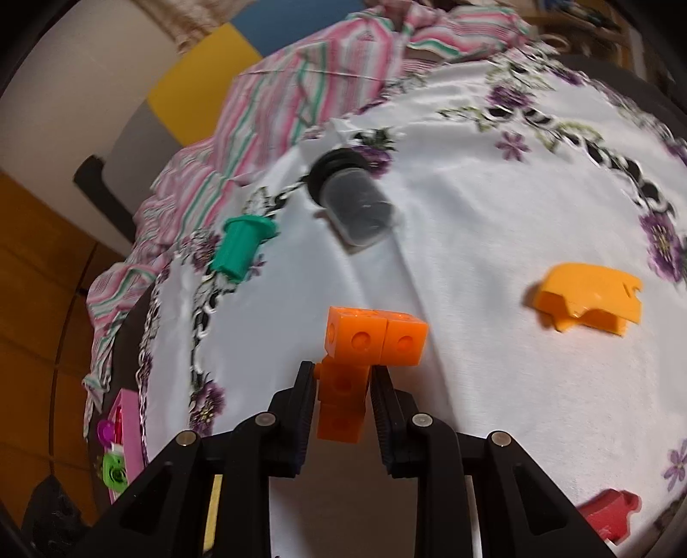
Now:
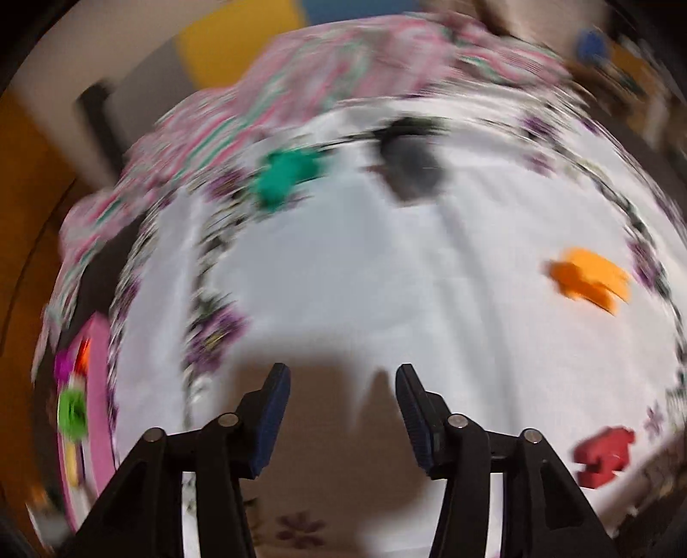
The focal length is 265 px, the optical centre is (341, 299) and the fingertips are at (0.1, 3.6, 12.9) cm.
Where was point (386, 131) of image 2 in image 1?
[322, 171]
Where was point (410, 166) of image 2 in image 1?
[344, 209]
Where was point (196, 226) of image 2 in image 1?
[189, 298]
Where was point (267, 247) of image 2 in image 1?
[237, 321]
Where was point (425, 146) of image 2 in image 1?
[362, 177]
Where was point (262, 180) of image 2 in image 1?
[221, 252]
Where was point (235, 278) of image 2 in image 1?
[214, 357]
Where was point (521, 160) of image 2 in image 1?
[487, 150]
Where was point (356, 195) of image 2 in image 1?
[311, 248]
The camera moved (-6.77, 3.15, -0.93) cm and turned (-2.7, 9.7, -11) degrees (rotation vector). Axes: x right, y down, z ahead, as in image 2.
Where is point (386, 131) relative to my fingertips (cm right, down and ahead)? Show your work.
Match in image 1: (322, 171)
Lens distortion: too large to triangulate
Depth by eye: about 18.9 cm
Right of the camera: about 3.8 cm
Down from the camera: about -14.3 cm
Offset = (right, down, depth) - fingertips = (3.8, -14.3, 18.9) - (0.1, 3.6, 12.9) = (3.7, -17.9, 6.0) cm
If I closed now, would that point be between the fingertips? no
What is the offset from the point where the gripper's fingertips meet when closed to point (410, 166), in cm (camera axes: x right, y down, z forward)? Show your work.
Match in image 1: (344, 209)
Lens distortion: too large to triangulate
Depth by eye: about 18.5 cm
Right of the camera: about 5.5 cm
Down from the camera: about -10.6 cm
Offset = (right, down, depth) - fingertips = (5.5, -10.6, 18.5) - (0.1, 3.6, 12.9) = (5.4, -14.2, 5.6) cm
If I closed now, would that point be between the fingertips? no
